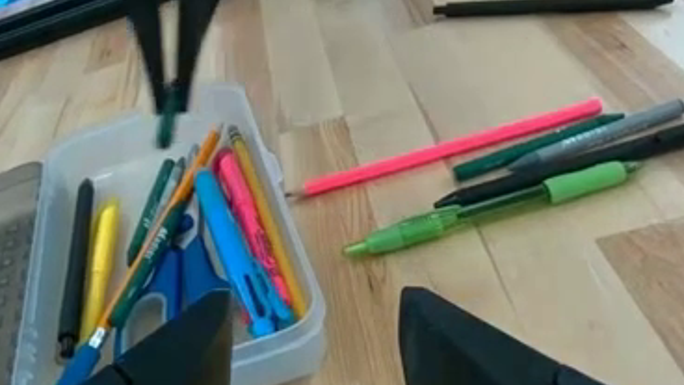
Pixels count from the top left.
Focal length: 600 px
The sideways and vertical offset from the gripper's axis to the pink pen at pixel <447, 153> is 87 mm right and 24 mm down.
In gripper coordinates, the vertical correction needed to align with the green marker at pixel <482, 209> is 40 mm down.
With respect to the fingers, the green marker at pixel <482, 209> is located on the right.
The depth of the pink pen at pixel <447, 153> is 324 mm.
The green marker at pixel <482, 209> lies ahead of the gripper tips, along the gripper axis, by 174 mm.
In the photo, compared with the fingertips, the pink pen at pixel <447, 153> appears higher.
